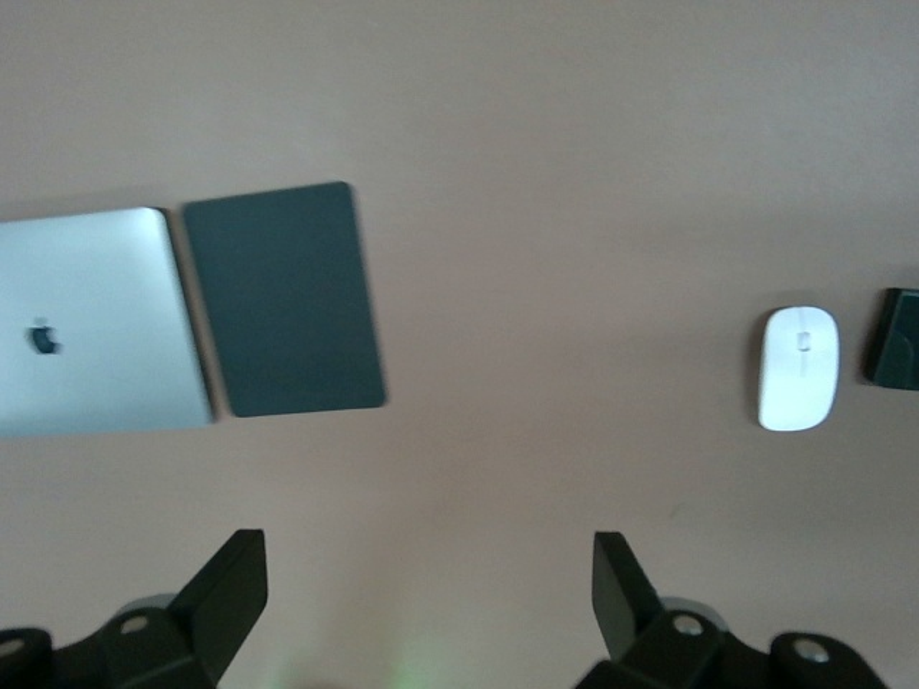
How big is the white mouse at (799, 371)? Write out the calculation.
Physical size ≈ 10.9 cm
Endpoints: (795, 429), (804, 306)
Apparent size = √((804 - 795)² + (429 - 306)²) = 123 px
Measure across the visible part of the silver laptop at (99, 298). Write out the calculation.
Physical size ≈ 21.4 cm
Endpoints: (96, 214), (105, 431)
Apparent size = √((105 - 96)² + (431 - 214)²) = 217 px
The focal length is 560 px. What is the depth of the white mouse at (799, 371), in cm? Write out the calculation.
Distance = focal length · physical size / apparent size = 560 · 10.9 / 123 = 49.6 cm
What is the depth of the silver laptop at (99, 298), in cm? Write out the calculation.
Distance = focal length · physical size / apparent size = 560 · 21.4 / 217 = 55.2 cm
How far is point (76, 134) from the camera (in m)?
0.482
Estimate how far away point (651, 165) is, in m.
0.449
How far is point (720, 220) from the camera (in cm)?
45.6
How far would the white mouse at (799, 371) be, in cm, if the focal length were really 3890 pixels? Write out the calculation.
Distance = focal length · physical size / apparent size = 3890 · 10.9 / 123 = 344.7 cm
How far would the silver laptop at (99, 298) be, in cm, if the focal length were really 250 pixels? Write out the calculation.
Distance = focal length · physical size / apparent size = 250 · 21.4 / 217 = 24.7 cm
